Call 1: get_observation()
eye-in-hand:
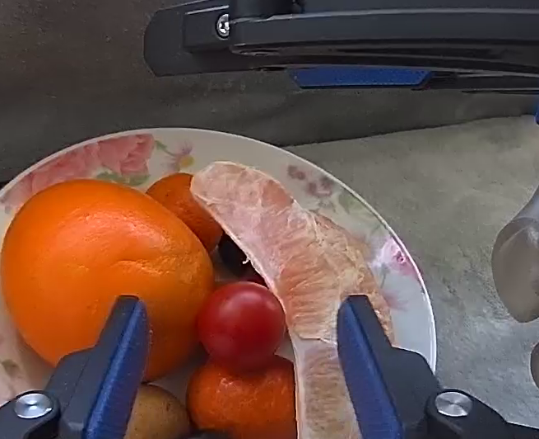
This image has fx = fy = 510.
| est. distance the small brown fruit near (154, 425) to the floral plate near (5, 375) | 0.053 m |
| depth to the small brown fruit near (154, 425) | 0.136 m |
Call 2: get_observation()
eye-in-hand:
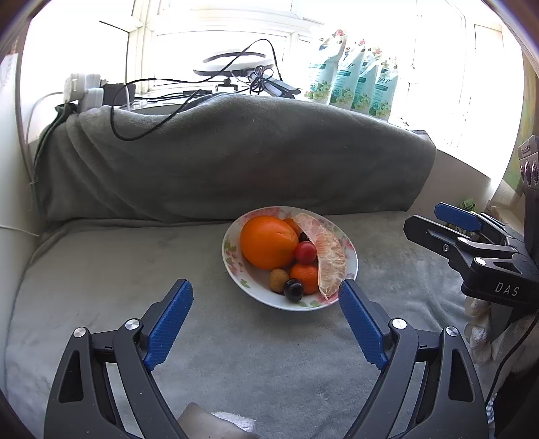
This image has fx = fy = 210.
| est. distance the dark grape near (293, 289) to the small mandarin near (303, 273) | 0.028 m |
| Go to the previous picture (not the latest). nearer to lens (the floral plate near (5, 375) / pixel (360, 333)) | Pixel (360, 333) |
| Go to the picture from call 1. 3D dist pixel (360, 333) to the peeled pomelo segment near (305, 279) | 0.053 m |
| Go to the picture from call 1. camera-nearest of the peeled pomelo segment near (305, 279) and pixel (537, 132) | The peeled pomelo segment near (305, 279) |
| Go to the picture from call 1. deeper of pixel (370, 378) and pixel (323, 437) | Pixel (323, 437) |
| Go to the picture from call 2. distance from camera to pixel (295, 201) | 0.355 m |
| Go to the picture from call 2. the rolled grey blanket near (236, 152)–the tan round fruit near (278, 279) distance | 0.165 m |
